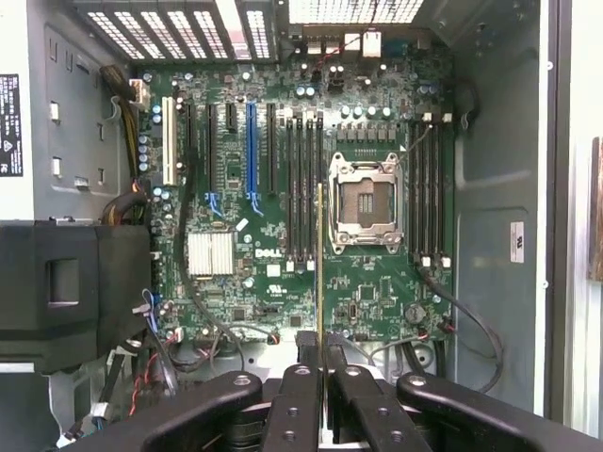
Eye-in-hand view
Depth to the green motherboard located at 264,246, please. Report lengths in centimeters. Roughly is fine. 38 centimeters.
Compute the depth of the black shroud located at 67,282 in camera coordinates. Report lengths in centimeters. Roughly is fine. 25 centimeters.
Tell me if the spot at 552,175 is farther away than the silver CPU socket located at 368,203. No.
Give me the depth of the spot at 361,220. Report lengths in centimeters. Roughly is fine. 38 centimeters.
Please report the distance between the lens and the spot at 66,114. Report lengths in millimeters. 273 millimeters.
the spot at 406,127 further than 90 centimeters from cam No.
